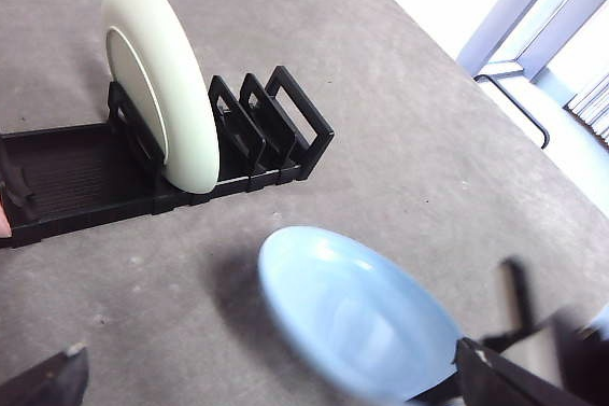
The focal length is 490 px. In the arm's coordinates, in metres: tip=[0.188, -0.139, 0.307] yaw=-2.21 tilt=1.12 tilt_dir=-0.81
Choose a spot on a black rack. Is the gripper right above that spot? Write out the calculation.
Black rack: pixel (67, 179)
Where the gripper would land: below the image
Error right in the image ≈ -0.122 m
Error up in the image ≈ 0.302 m
Image right, in the arm's axes = (cos(yaw), sin(yaw)) = (cos(-2.21), sin(-2.21)) = (-0.597, -0.803)
Image up, in the arm's axes = (-sin(yaw), cos(yaw)) = (0.803, -0.597)
Move = error right × image right + error up × image up = -0.122 × (-0.597, -0.803) + 0.302 × (0.803, -0.597) = (0.315, -0.082) m
Target = tip + move = (0.188, -0.139) + (0.315, -0.082) = (0.503, -0.221) m
Distance to move = √(0.315² + (-0.082)²) = 0.325 m
Lined up (within 0.02 m)? 0.325 ≥ 0.02, so no
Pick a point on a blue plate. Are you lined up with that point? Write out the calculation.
Blue plate: pixel (366, 324)
Where the gripper would land: below the image
Error right in the image ≈ 0.178 m
Error up in the image ≈ 0.191 m
Image right, in the arm's axes = (cos(yaw), sin(yaw)) = (cos(-2.21), sin(-2.21)) = (-0.597, -0.803)
Image up, in the arm's axes = (-sin(yaw), cos(yaw)) = (0.803, -0.597)
Move = error right × image right + error up × image up = 0.178 × (-0.597, -0.803) + 0.191 × (0.803, -0.597) = (0.047, -0.257) m
Target = tip + move = (0.188, -0.139) + (0.047, -0.257) = (0.235, -0.396) m
Distance to move = √(0.047² + (-0.257)²) = 0.261 m
Lined up (within 0.02 m)? 0.261 ≥ 0.02, so no
